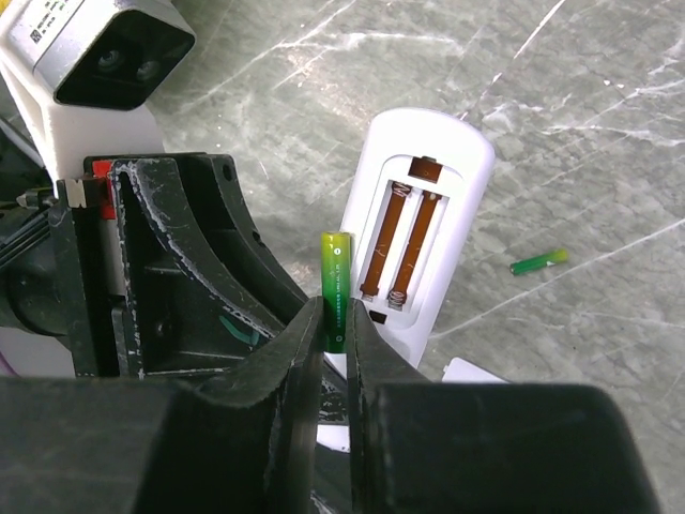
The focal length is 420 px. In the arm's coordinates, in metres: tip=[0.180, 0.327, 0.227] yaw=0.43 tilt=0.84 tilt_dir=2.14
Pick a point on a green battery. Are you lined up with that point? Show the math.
Green battery: at (336, 243)
Spot straight below the gripper: (335, 306)
Gap right in the image ≈ 0.002 m
Gap up in the image ≈ 0.022 m
Image right, in the arm's axes = (cos(yaw), sin(yaw)) = (cos(0.43), sin(0.43)) = (0.909, 0.417)
Image up, in the arm's axes = (-sin(yaw), cos(yaw)) = (-0.417, 0.909)
Move = gap right * image right + gap up * image up = 0.002 * (0.909, 0.417) + 0.022 * (-0.417, 0.909) = (-0.007, 0.021) m
Target = tip + move = (0.180, 0.327) + (-0.007, 0.021) = (0.173, 0.348) m
Distance to move = sqrt((-0.007)^2 + 0.021^2) = 0.022 m
Lined up (within 0.02 m)? 0.022 >= 0.02, so no
